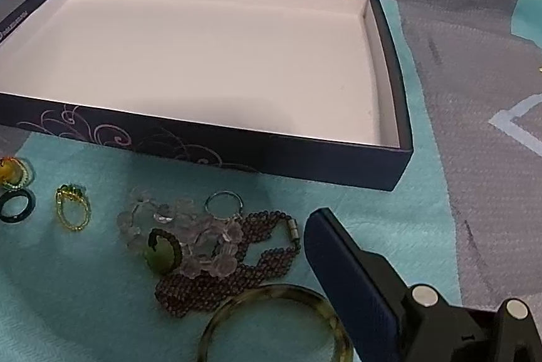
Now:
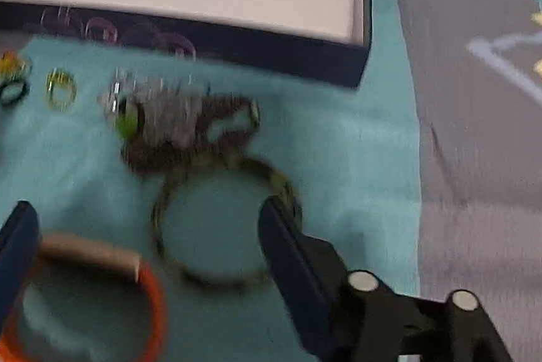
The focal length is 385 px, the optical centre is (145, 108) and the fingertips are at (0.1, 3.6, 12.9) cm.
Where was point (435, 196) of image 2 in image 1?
[472, 294]
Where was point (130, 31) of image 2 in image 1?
[146, 139]
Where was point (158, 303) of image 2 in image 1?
out of view
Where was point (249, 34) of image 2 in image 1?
[278, 141]
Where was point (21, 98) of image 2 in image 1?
[27, 214]
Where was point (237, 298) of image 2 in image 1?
out of view
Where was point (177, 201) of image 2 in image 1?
[222, 338]
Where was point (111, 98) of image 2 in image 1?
[134, 221]
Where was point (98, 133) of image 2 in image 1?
[123, 263]
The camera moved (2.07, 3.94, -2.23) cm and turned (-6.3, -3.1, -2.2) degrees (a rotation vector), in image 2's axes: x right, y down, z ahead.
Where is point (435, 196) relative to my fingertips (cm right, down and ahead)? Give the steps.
Match in image 1: (472, 294)
Lens distortion: too large to triangulate
Depth by eye ~ 13.4 cm
Right of the camera ~ 13.1 cm
Down from the camera ~ 3.9 cm
Offset = (right, down, depth) - fingertips = (13.1, 3.9, 13.4) - (0.1, 3.6, 12.9) = (13.0, 0.3, 0.5) cm
Between the fingers? no
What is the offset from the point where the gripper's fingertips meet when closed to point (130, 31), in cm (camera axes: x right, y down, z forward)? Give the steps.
Match in image 1: (146, 139)
Lens distortion: small
Corrected for the turn = (146, 139) rotated by (6.3, 3.1, 2.2) degrees = (166, 97)
Parallax in y = 97 - 31 = 66 px
Pixels from centre = 97 - 108 = -11 px
Depth = (focal length * move down - pixels from centre * move ahead) / parallax = (385 * 3.94 - (-11) * (-2.23)) / 66 = (1516.9 - 24.53) / 66 = 1492.37 / 66 = 22.6 cm
Right of the camera ~ -0.9 cm
Down from the camera ~ -4.7 cm
Offset = (right, down, depth) - fingertips = (-0.9, -4.7, 22.6) - (0.1, 3.6, 12.9) = (-1.0, -8.3, 9.7) cm
Between the fingers? no
